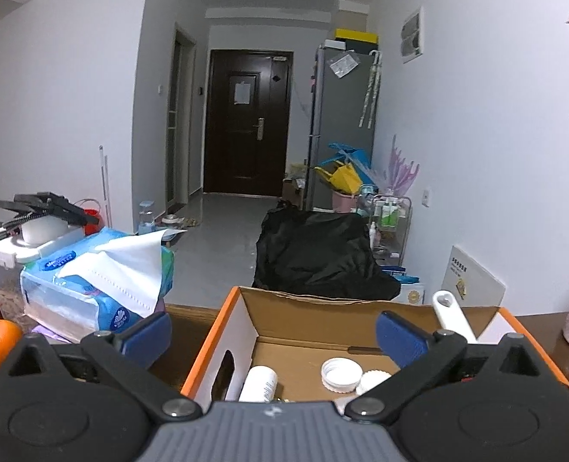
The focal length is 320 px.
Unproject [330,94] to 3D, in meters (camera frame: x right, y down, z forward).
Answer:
(0.397, -1.172, 2.581)

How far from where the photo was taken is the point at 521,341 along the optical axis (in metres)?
0.08

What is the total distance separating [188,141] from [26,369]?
12.728 feet

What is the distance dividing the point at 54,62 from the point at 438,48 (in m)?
2.88

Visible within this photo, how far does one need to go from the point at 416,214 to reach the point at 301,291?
0.89m

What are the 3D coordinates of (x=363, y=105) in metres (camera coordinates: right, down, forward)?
(0.692, -1.101, 2.610)

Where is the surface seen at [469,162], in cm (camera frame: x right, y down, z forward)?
(79.3, -29.3, 119.5)

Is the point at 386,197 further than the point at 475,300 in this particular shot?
Yes

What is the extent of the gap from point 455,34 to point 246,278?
1.93m

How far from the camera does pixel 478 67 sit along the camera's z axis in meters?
1.05

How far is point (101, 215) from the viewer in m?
2.37

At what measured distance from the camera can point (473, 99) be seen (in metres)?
1.13

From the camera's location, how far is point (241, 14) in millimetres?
3574

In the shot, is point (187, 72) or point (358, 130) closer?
point (358, 130)

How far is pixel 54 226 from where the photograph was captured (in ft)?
0.91

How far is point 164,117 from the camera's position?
287.1 cm

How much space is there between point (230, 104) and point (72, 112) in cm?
242.2

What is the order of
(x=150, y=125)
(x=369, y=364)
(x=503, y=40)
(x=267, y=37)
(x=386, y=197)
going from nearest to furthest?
(x=369, y=364), (x=503, y=40), (x=386, y=197), (x=150, y=125), (x=267, y=37)

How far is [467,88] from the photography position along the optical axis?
116.3cm

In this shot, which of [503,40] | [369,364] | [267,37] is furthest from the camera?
[267,37]

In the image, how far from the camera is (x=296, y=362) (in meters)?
0.33

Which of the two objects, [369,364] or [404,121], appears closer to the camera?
[369,364]

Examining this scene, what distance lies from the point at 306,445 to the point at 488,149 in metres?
1.32
